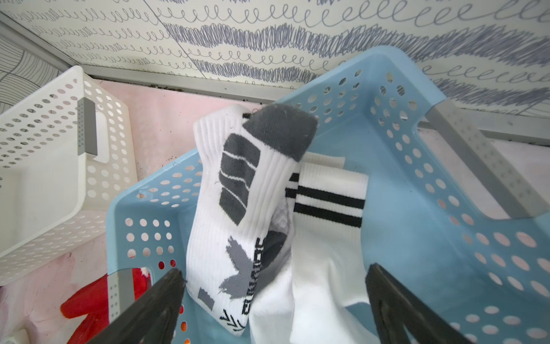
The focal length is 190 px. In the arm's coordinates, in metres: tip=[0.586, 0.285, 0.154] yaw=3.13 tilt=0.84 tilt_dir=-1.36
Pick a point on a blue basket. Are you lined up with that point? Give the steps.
Blue basket: pixel (470, 262)
Spot straight below the gripper: (288, 268)
Offset right in the picture ~ 0.147 m
Offset up in the picture ~ 0.003 m
Picture right, in the arm's axes = (cos(yaw), sin(yaw)) = (cos(3.13), sin(3.13)) = (-1.000, 0.012)
Picture up, in the arm's axes = (-sin(yaw), cos(yaw)) = (-0.012, -1.000)
Move = offset right * picture right + offset up * picture up = 0.147 * (-1.000, 0.012) + 0.003 * (-0.012, -1.000) = (-0.147, -0.001) m
Target = tip + move = (0.586, 0.285) + (-0.147, -0.001) = (0.439, 0.284) m
Distance to move = sqrt((-0.147)**2 + (-0.001)**2) = 0.147 m
Lined up (within 0.02 m)? 0.147 >= 0.02, so no
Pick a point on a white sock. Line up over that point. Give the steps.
White sock: pixel (251, 153)
Spot straight below the gripper: (288, 268)
Offset right in the picture ~ -0.019 m
Offset up in the picture ~ 0.069 m
Picture right, in the arm's axes = (cos(yaw), sin(yaw)) = (cos(3.13), sin(3.13)) = (-1.000, 0.012)
Picture up, in the arm's axes = (-sin(yaw), cos(yaw)) = (-0.012, -1.000)
Move = offset right * picture right + offset up * picture up = -0.019 * (-1.000, 0.012) + 0.069 * (-0.012, -1.000) = (0.018, -0.069) m
Target = tip + move = (0.586, 0.285) + (0.018, -0.069) = (0.604, 0.216) m
Distance to move = sqrt(0.018**2 + (-0.069)**2) = 0.071 m
Already lined up (within 0.02 m)? 0.071 >= 0.02, so no
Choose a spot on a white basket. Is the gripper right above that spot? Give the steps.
White basket: pixel (60, 188)
Spot straight below the gripper: (288, 268)
Offset right in the picture ~ -0.405 m
Offset up in the picture ~ 0.095 m
Picture right, in the arm's axes = (cos(yaw), sin(yaw)) = (cos(3.13), sin(3.13)) = (-1.000, 0.012)
Picture up, in the arm's axes = (-sin(yaw), cos(yaw)) = (-0.012, -1.000)
Move = offset right * picture right + offset up * picture up = -0.405 * (-1.000, 0.012) + 0.095 * (-0.012, -1.000) = (0.404, -0.100) m
Target = tip + move = (0.586, 0.285) + (0.404, -0.100) = (0.990, 0.185) m
Distance to move = sqrt(0.404**2 + (-0.100)**2) = 0.416 m
Lined up (within 0.02 m)? 0.416 >= 0.02, so no
